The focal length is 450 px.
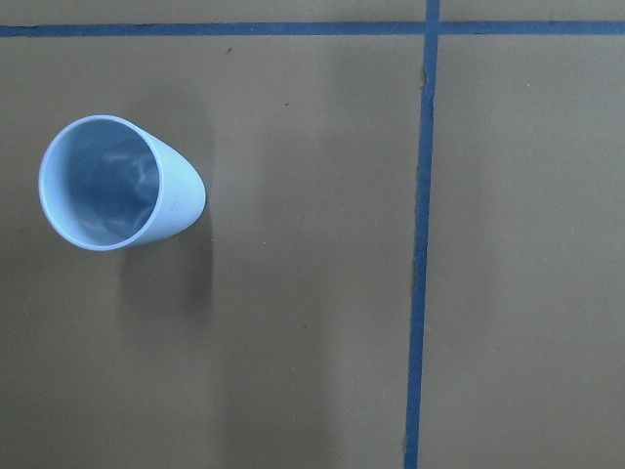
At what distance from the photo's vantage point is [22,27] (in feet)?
1.256

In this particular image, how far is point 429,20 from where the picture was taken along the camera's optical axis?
0.346 meters

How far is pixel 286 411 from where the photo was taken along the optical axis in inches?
14.10

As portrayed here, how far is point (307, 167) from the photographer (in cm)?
35.6

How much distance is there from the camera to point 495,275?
0.341 m

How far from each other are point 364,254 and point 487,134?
0.130m

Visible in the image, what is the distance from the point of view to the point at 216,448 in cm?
36.4

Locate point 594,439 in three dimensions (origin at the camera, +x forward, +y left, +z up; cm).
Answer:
(33.3, -20.8, -15.3)

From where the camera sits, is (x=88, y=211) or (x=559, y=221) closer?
(x=88, y=211)

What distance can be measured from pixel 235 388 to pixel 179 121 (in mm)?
221

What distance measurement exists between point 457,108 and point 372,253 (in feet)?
0.419

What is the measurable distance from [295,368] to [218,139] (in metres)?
0.194

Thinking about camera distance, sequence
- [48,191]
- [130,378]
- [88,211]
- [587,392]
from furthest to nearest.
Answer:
[130,378] → [587,392] → [88,211] → [48,191]

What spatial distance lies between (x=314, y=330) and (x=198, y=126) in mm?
189

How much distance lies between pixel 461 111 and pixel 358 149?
0.270 feet

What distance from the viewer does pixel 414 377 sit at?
1.140 ft

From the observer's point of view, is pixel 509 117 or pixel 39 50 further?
pixel 39 50

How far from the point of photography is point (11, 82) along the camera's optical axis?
15.12 inches

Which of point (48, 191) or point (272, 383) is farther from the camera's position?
point (272, 383)

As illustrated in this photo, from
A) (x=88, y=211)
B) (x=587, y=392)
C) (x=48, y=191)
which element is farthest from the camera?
(x=587, y=392)

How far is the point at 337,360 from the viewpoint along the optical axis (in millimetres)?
354

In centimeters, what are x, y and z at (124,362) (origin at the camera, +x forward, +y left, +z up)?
(37.2, 15.6, -10.7)

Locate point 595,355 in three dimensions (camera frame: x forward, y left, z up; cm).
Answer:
(33.3, -20.8, -9.0)
